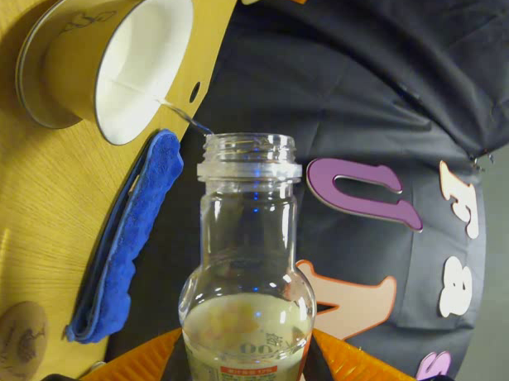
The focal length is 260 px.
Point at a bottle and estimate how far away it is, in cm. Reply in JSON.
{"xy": [248, 305], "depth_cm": 9.6}
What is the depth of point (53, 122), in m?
0.117
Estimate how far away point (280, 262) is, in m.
0.103
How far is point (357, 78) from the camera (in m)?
0.815
